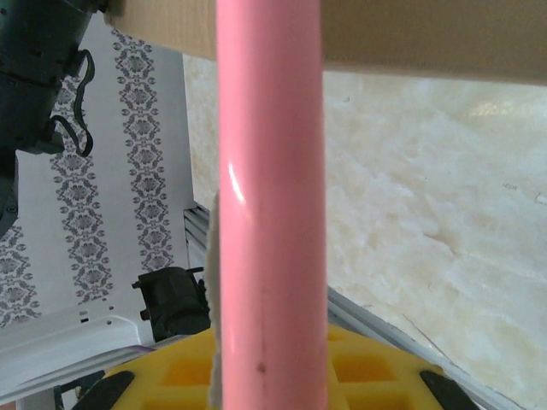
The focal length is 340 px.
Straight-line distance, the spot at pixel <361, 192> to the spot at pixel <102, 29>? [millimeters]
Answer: About 598mm.
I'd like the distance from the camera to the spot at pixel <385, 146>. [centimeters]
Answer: About 24.6cm.
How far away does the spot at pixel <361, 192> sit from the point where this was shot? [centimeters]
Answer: About 27.4cm.
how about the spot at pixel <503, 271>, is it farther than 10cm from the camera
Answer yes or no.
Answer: Yes.
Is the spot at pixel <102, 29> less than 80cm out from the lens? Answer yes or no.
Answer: Yes.
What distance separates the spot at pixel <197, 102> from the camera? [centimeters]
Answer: About 57.8cm.
